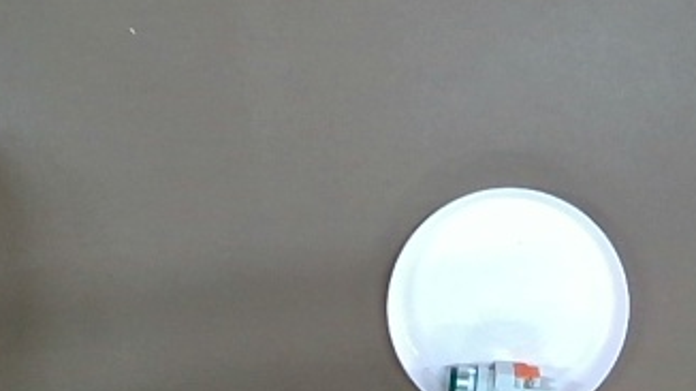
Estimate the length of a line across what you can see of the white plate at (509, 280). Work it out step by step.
Real size ≈ 18.7 cm
Edge pixels: (387, 307), (630, 307)
Apparent size = 630 - 387 = 243 px
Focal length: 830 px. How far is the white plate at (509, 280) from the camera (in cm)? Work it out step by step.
Depth = focal length × real size / apparent size = 830 × 18.7 / 243 = 63.9 cm
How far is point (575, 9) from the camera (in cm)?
62.2
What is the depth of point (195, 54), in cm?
62.8
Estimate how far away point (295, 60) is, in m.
0.628
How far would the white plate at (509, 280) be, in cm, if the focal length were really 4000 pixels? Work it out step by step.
Depth = focal length × real size / apparent size = 4000 × 18.7 / 243 = 307.8 cm
